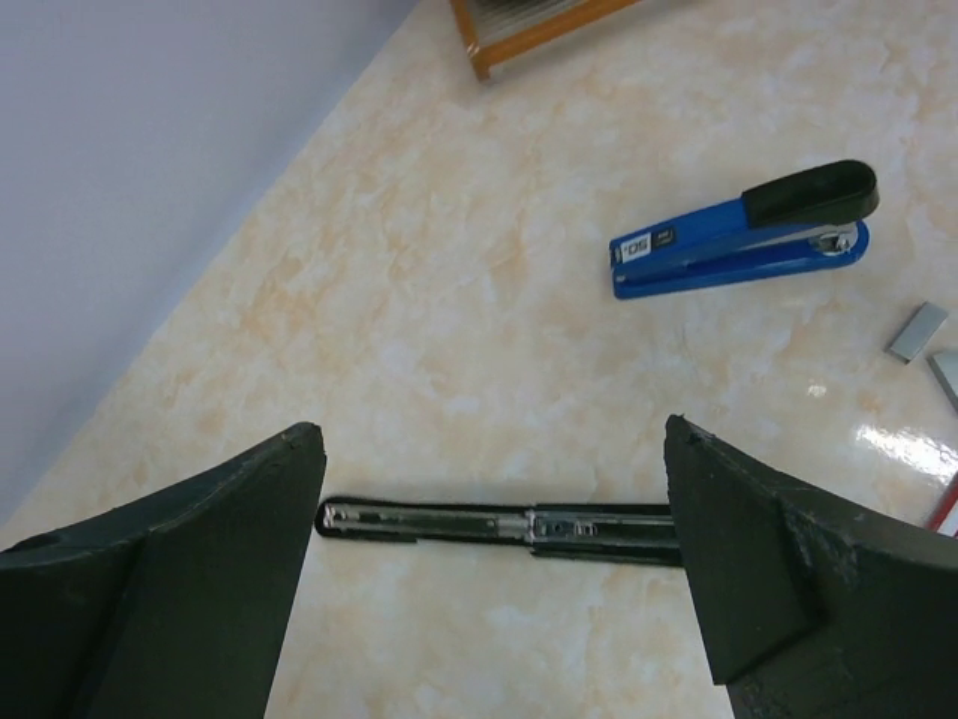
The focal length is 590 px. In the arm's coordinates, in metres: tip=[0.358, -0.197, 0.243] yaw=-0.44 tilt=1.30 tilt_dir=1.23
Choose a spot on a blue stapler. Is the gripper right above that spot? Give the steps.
Blue stapler: pixel (797, 223)
Spot straight below the gripper: (616, 532)
Error right in the picture ≈ 0.115 m
Error up in the picture ≈ 0.154 m
Picture right, in the arm's axes = (cos(yaw), sin(yaw)) = (cos(-0.44), sin(-0.44)) = (0.905, -0.426)
Picture up, in the arm's axes = (-sin(yaw), cos(yaw)) = (0.426, 0.905)
Move = error right * picture right + error up * picture up = 0.115 * (0.905, -0.426) + 0.154 * (0.426, 0.905) = (0.170, 0.090) m
Goal = tip + move = (0.358, -0.197) + (0.170, 0.090) = (0.528, -0.107) m
Distance to move = sqrt(0.170^2 + 0.090^2) = 0.192 m
Lined up (within 0.02 m)? 0.192 >= 0.02, so no
